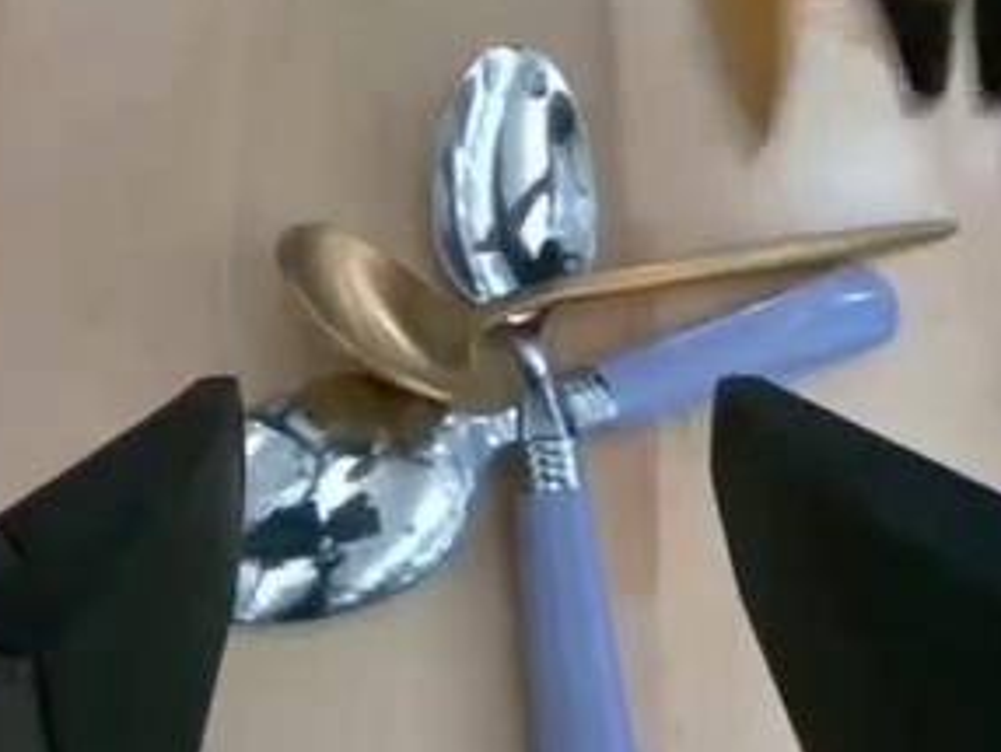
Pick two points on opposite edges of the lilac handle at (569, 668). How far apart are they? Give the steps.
Actual span ≈ 1.4 cm
Opposite edges: (526, 672), (617, 665)
Span in the image = √((617 - 526)² + (672 - 665)²) = 91 px
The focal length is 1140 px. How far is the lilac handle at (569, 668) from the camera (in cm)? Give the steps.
Distance from the camera = focal length × actual span / span in the image = 1140 × 1.4 / 91 = 17.5 cm
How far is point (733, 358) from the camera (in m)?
0.219
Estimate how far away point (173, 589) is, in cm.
7.9
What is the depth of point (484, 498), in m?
0.190
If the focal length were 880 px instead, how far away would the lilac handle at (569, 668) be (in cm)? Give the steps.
Distance from the camera = focal length × actual span / span in the image = 880 × 1.4 / 91 = 13.5 cm
